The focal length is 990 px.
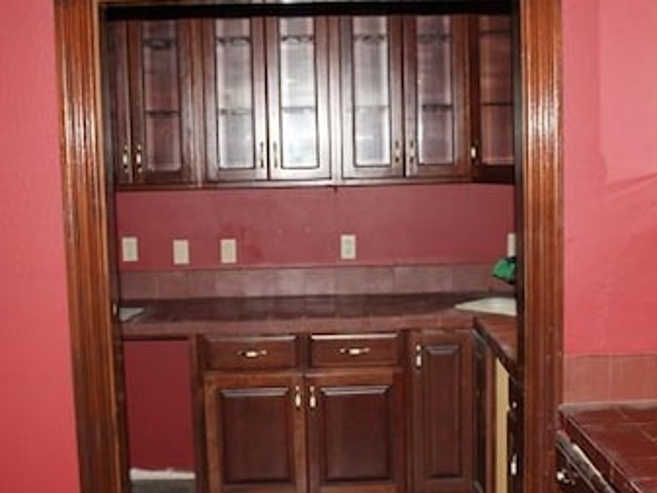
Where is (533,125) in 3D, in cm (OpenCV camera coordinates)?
(53, -31, 256)

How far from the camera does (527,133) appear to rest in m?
2.56

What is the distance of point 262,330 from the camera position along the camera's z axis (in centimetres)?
423

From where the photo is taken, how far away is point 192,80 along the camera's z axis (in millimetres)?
4474

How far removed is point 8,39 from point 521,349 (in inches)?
62.3

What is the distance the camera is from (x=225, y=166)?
4.53 metres

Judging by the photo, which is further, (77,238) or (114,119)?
(114,119)

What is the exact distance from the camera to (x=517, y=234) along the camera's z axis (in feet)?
8.82

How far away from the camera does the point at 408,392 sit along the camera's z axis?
14.1 feet

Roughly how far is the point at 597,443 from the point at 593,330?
15.6 inches

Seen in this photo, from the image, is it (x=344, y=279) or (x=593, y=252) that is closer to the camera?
(x=593, y=252)

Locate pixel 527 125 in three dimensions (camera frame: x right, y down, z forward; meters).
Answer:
(0.52, -0.31, 2.56)

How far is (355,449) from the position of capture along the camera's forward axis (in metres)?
4.33

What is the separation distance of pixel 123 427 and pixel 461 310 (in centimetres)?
195

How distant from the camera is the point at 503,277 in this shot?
14.8 feet

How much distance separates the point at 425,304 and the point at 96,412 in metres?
2.15

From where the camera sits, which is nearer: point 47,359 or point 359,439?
point 47,359

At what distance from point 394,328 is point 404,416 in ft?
1.30

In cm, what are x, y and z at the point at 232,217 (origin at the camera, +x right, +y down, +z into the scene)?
(-47, -14, 486)

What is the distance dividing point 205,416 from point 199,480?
1.00 feet

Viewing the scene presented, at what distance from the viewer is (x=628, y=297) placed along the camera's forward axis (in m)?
2.64
